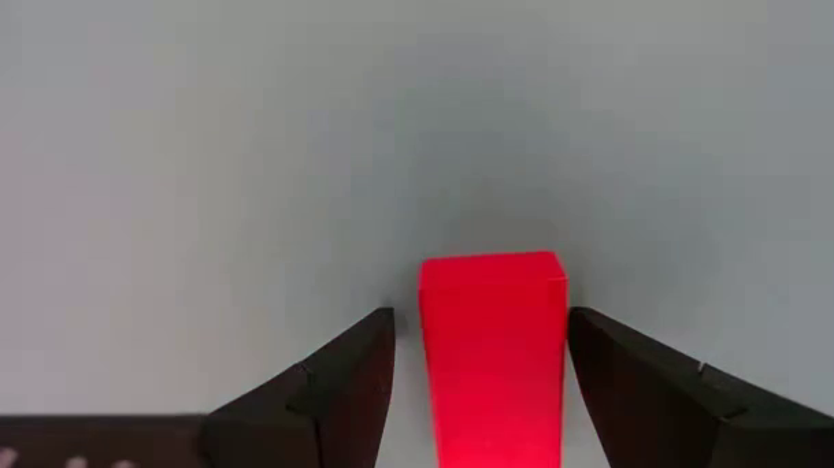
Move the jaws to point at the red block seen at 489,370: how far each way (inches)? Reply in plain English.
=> Needs 0.0 inches to the right and 0.2 inches down to point at the red block seen at 489,370.
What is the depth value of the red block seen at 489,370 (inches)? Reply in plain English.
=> Depth: 4.0 inches.
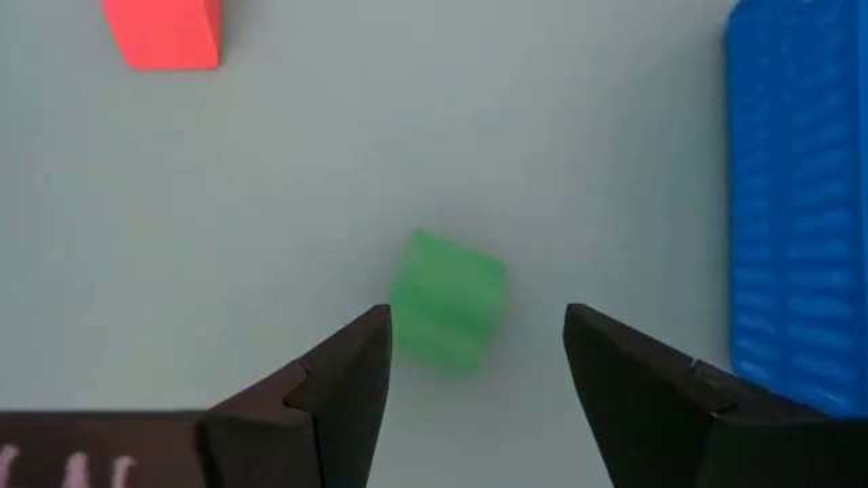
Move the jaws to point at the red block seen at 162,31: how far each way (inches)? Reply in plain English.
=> Needs 3.8 inches to the left and 2.8 inches up to point at the red block seen at 162,31.
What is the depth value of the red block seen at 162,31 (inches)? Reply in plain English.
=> Depth: 5.3 inches.
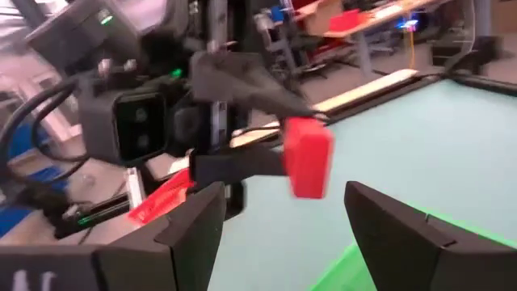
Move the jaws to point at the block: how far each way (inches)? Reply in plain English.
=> Needs 0.3 inches to the right and 0.6 inches up to point at the block.
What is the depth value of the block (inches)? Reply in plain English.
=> Depth: 4.2 inches.
